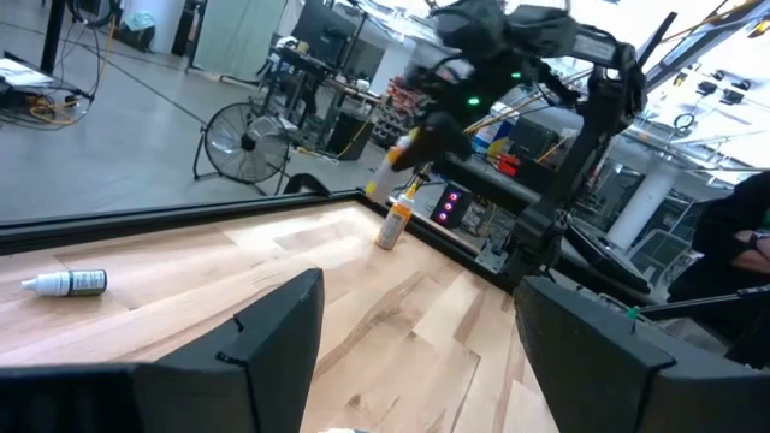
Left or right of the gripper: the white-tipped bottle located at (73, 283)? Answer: Easy: left.
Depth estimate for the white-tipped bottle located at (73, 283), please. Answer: That's 29.6 centimeters.
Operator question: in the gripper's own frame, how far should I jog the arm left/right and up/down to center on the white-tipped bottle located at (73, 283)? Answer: It's 25.2 centimeters to the left and 9.1 centimeters down.
